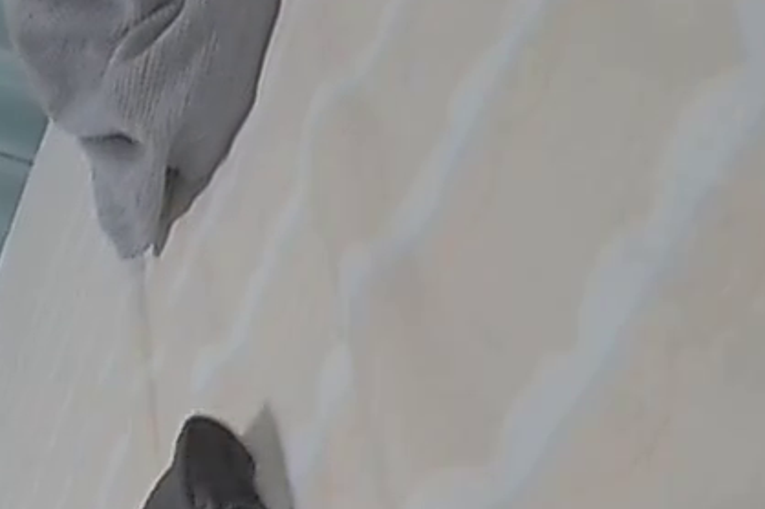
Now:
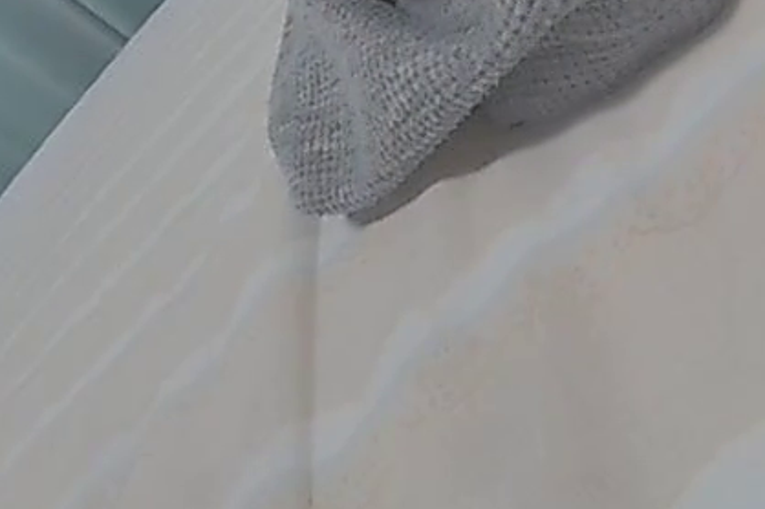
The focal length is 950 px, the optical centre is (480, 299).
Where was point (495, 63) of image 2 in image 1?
[159, 168]
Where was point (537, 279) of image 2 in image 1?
[204, 254]
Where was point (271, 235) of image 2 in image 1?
[122, 275]
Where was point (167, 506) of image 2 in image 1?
[109, 435]
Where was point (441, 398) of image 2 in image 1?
[183, 320]
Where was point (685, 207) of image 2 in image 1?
[237, 203]
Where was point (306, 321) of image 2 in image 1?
[143, 313]
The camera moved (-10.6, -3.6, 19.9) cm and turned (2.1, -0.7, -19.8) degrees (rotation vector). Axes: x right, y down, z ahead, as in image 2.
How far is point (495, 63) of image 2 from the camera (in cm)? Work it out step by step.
Match in image 1: (159, 168)
Lens distortion: too large to triangulate
Depth by eye ~ 17.7 cm
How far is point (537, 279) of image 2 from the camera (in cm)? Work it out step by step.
Match in image 1: (204, 254)
Lens distortion: small
Without the rotation = (204, 254) rotated by (-2.1, 0.7, 19.8) degrees = (242, 200)
Shift in x = 242 - 537 = -295 px
Pixels from centre = 242 - 480 = -238 px
Depth = (focal length * move right - pixels from centre * move ahead) / shift = (950 * (-10.6) - (-238) * 19.9) / (-295) = (-10070 - (-4736.2)) / (-295) = -5333.8 / (-295) = 18.1 cm
